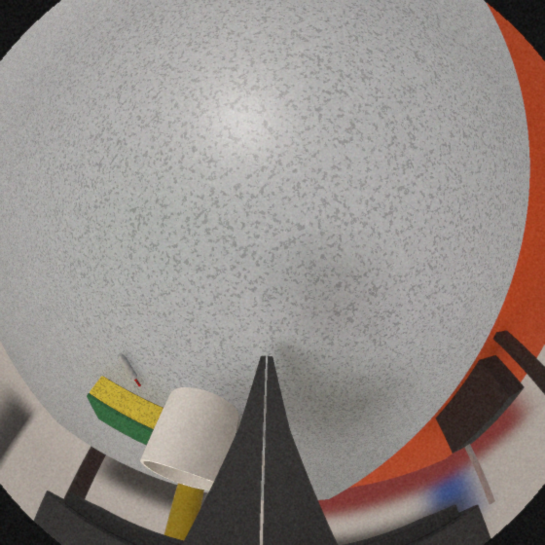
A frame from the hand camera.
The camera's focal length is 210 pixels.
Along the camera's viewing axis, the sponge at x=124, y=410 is 16.6cm out.
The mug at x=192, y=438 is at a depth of 12.6cm.
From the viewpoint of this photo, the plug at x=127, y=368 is 16.5cm away.
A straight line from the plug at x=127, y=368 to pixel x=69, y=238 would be 13.5cm long.
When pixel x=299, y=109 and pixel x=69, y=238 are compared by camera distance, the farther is pixel x=69, y=238.
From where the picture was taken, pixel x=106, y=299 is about 14.5cm away.
